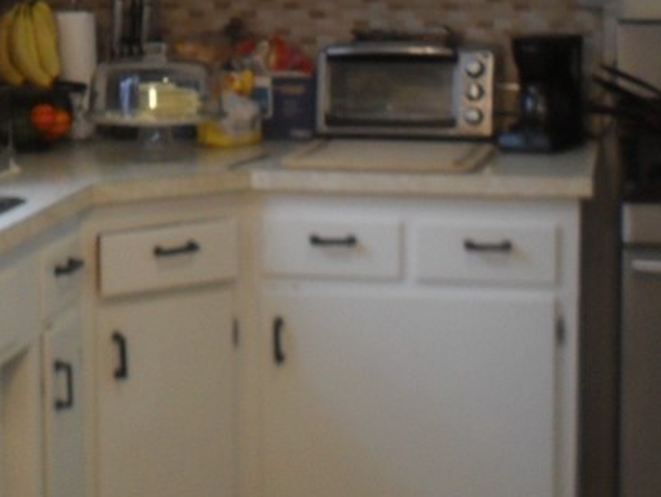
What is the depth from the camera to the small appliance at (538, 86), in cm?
379.2
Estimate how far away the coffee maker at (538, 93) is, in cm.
379.2
